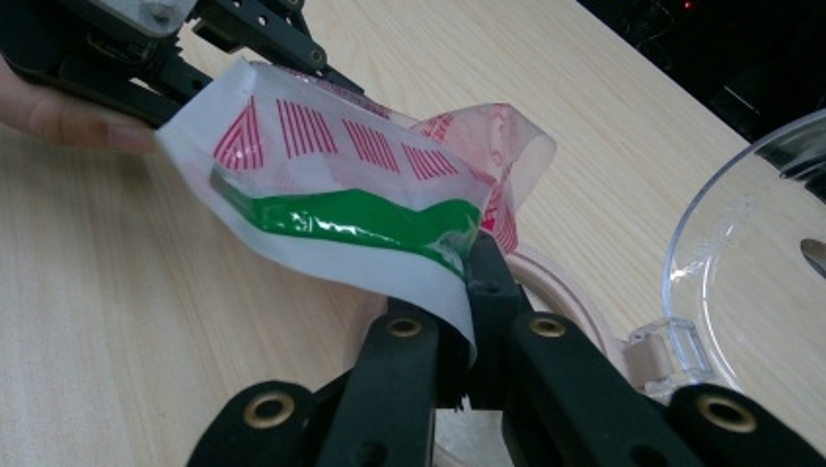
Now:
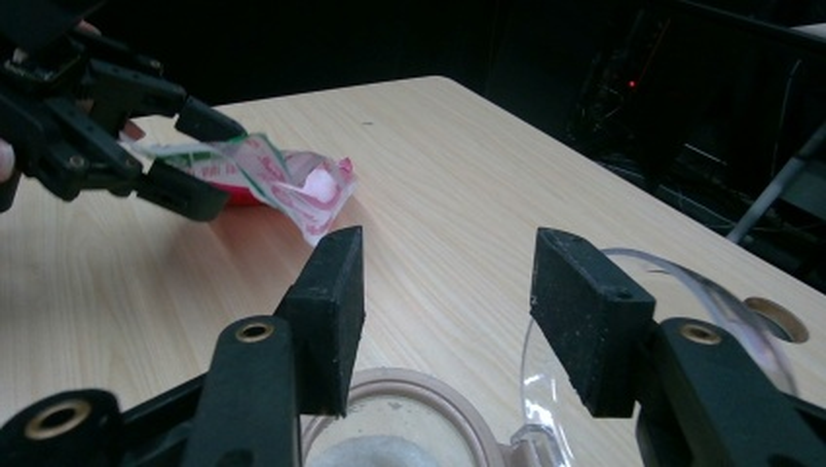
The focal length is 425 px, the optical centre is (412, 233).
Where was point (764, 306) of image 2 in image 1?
[817, 249]
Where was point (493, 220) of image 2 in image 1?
[552, 113]
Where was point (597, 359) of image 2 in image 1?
on the gripper
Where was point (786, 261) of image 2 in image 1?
hidden
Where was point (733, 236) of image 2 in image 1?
hidden
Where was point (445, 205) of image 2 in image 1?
[501, 86]
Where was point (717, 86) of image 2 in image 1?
[787, 20]
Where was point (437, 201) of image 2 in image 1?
[492, 81]
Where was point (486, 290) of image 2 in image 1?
[540, 185]
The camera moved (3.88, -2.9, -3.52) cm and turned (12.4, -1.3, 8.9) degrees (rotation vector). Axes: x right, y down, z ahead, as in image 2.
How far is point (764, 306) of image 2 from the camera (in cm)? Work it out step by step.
Match in image 1: (817, 249)
Lens distortion: small
Without the rotation = (817, 249) rotated by (-12.4, 1.3, -8.9) degrees = (847, 277)
Parallax in x = 847 - 764 = 83 px
Pixels from centre = 847 - 412 = 435 px
Depth = (focal length · move right - pixels from centre · move ahead) / parallax = (425 · 3.88 - 435 · (-3.52)) / 83 = (1649 - (-1531.2)) / 83 = 3180.2 / 83 = 38.3 cm
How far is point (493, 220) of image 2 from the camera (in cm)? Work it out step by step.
Match in image 1: (552, 113)
Lens distortion: small
Without the rotation = (552, 113) rotated by (-12.4, 1.3, -8.9) degrees = (544, 187)
Parallax in x = 544 - 493 = 51 px
Pixels from centre = 544 - 412 = 132 px
Depth = (focal length · move right - pixels from centre · move ahead) / parallax = (425 · 3.88 - 132 · (-3.52)) / 51 = (1649 - (-464.64)) / 51 = 2113.64 / 51 = 41.4 cm
